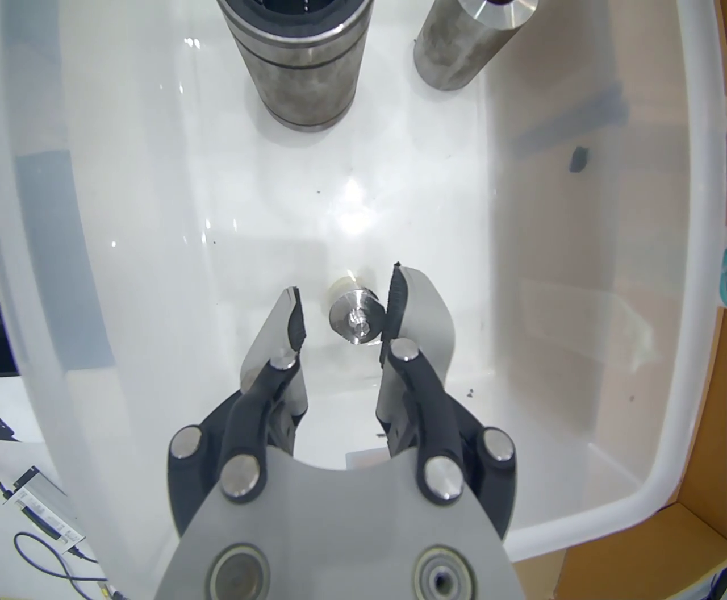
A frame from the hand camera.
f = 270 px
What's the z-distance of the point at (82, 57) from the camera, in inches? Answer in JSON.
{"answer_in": 4.4}
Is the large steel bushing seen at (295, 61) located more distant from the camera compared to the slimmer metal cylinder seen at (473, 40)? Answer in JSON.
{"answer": false}
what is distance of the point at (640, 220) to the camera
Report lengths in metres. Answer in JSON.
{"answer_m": 0.086}
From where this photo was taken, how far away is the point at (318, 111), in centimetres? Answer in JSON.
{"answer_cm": 12.2}
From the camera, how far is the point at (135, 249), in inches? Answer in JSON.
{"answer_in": 5.2}
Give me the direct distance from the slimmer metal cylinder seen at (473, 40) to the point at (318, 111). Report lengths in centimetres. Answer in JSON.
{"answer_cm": 7.2}
